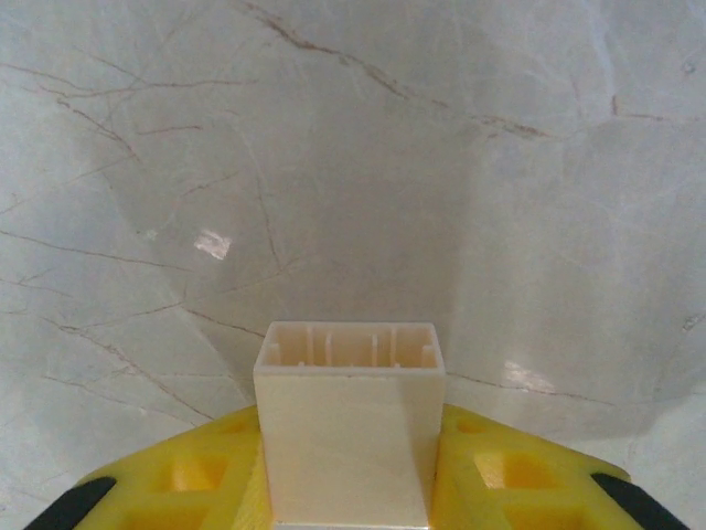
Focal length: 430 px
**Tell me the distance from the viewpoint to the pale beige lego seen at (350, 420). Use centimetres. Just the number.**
7.3

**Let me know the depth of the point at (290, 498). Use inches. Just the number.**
3.2

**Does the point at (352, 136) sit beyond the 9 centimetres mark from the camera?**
no

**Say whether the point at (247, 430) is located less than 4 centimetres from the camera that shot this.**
no

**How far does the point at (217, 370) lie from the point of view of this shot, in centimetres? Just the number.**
9.0

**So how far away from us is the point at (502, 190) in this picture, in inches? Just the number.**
2.8

